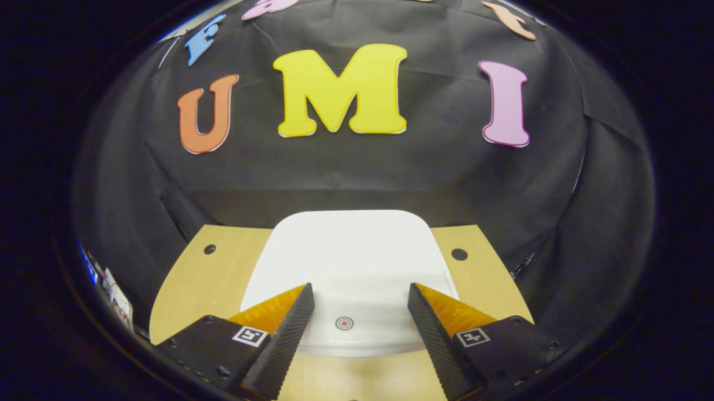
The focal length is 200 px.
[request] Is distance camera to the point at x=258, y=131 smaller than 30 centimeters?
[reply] No.
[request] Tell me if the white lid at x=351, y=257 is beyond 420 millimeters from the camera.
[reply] No.
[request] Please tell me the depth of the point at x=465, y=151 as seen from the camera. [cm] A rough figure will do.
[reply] 47 centimeters.
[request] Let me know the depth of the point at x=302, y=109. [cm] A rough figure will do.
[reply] 46 centimeters.
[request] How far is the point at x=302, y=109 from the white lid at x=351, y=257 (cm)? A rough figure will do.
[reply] 46 centimeters.
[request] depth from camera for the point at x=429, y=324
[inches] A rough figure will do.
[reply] 3 inches.
